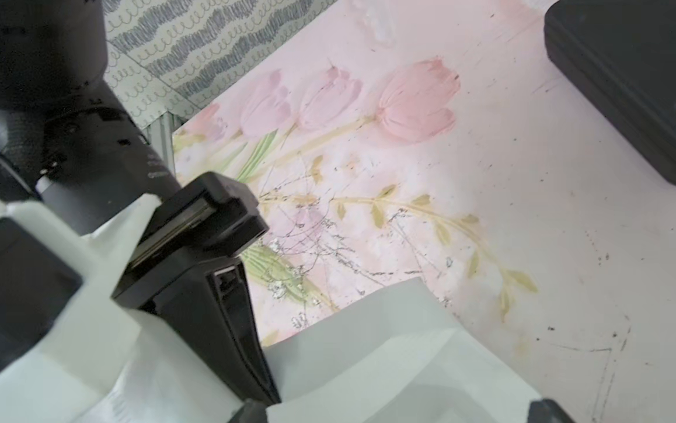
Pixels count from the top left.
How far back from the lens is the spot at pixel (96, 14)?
15.5 cm
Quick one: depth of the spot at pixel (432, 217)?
40.0 cm
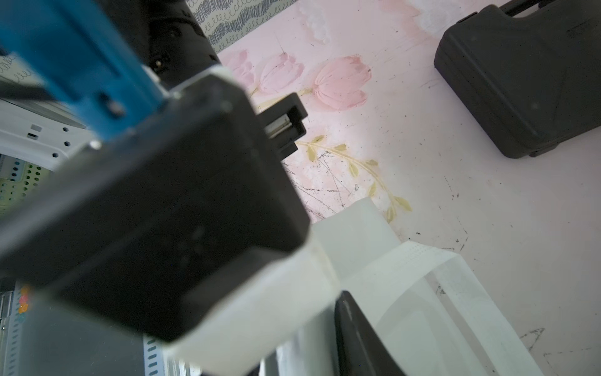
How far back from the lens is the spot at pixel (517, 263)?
25.7 cm
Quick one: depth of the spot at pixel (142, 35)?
9.5 cm
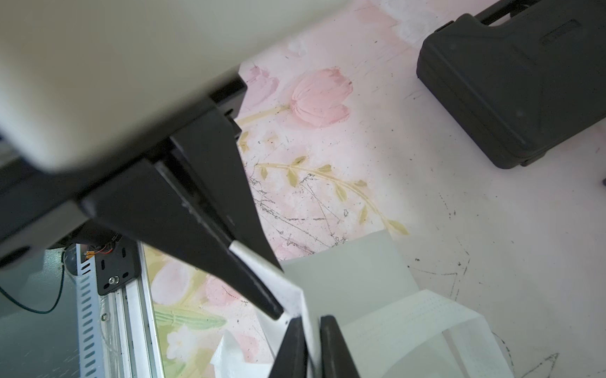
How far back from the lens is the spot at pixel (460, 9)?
38.1 cm
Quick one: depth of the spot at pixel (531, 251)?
26.1 cm
